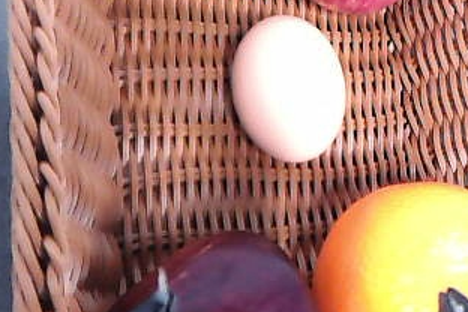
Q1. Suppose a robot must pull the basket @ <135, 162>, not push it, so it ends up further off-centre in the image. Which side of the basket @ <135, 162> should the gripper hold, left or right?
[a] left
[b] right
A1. [a]

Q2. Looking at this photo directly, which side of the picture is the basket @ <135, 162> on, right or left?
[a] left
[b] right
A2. [a]

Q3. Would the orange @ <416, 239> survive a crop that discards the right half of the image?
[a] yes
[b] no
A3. [b]

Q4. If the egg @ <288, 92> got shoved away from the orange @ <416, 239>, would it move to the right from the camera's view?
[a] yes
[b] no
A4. [b]

